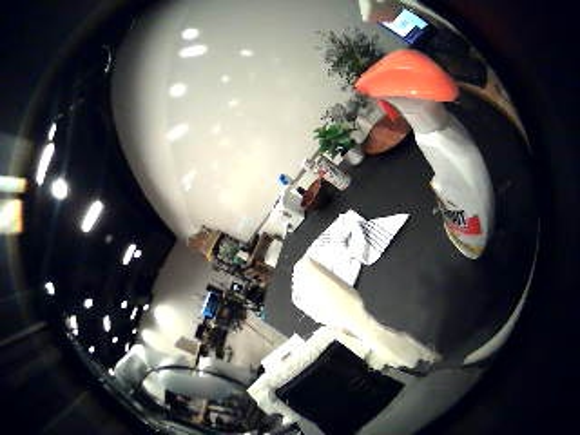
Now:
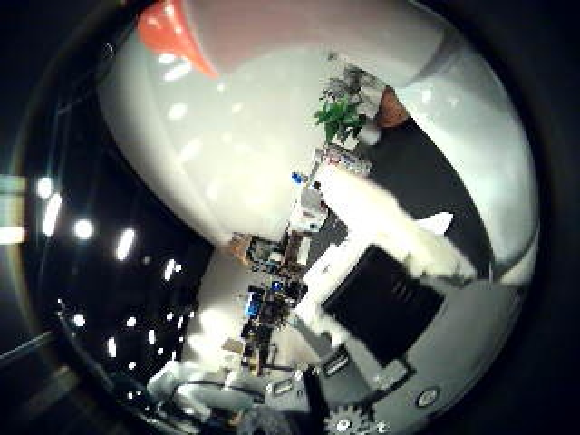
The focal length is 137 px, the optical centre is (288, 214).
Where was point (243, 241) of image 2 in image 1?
[211, 236]
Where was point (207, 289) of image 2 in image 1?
[163, 282]
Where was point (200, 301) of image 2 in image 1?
[155, 294]
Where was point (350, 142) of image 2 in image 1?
[338, 158]
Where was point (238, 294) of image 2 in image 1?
[195, 292]
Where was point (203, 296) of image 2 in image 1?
[159, 289]
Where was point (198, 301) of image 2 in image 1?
[153, 294]
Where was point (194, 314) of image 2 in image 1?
[149, 307]
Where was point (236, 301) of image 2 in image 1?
[192, 300]
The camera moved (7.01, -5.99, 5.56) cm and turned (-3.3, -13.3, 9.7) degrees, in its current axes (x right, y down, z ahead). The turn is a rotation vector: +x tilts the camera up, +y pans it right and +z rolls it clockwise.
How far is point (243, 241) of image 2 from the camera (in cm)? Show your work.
In image 1: (211, 236)
Lens distortion: too large to triangulate
Estimated depth ≈ 248.5 cm
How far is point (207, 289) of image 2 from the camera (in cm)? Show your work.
In image 1: (163, 282)
Lens distortion: too large to triangulate
Estimated depth ≈ 503.1 cm
